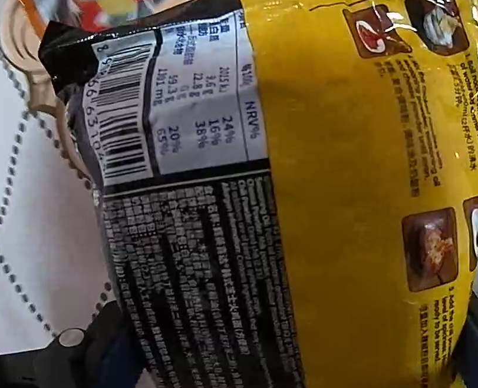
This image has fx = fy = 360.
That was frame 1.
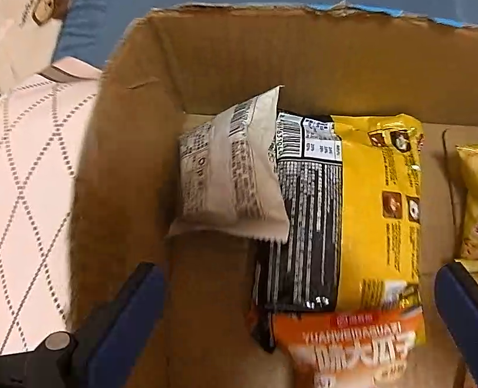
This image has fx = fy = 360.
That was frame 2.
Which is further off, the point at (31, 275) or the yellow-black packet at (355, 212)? the point at (31, 275)
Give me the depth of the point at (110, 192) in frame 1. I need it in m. 0.08 m
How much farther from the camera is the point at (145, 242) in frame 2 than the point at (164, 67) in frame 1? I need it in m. 0.12 m
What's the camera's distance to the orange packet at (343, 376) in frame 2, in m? 0.16 m
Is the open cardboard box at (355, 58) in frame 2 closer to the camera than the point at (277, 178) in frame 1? no
